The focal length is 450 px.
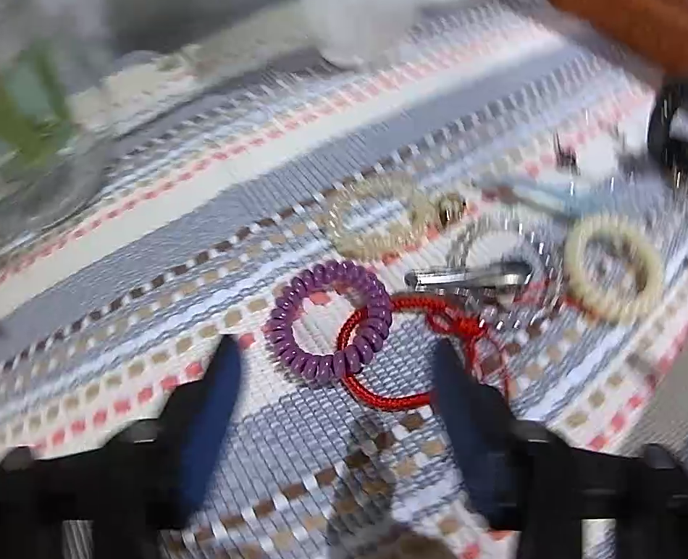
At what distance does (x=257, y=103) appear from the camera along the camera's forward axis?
29.1 cm

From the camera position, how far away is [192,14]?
347 mm

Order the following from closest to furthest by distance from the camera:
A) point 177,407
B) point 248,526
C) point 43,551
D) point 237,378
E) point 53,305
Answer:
point 43,551, point 177,407, point 237,378, point 248,526, point 53,305

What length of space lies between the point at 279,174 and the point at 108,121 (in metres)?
0.16

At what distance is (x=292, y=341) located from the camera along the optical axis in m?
0.18

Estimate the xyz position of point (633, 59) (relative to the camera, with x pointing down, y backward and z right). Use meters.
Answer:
(-0.183, -0.291, 0.255)

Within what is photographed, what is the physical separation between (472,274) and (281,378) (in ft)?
0.30

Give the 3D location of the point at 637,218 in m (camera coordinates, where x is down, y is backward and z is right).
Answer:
(-0.028, -0.199, 0.157)

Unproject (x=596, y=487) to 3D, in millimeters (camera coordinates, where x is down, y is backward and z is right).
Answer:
(41, -68, 47)

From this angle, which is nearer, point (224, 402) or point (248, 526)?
point (224, 402)

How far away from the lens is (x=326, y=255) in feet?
0.68

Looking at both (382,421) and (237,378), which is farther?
(382,421)

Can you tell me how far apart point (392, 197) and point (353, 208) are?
2.2cm

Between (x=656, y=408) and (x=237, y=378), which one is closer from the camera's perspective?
(x=237, y=378)

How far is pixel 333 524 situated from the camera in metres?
0.14

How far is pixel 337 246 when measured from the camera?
21.1 centimetres

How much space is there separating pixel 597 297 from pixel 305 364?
0.13m

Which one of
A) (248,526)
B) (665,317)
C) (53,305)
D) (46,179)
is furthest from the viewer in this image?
(46,179)

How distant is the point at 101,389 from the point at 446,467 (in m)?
0.15

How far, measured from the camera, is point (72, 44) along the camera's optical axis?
1.003 ft

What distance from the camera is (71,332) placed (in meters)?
0.20

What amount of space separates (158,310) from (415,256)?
0.12m

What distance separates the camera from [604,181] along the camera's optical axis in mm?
216
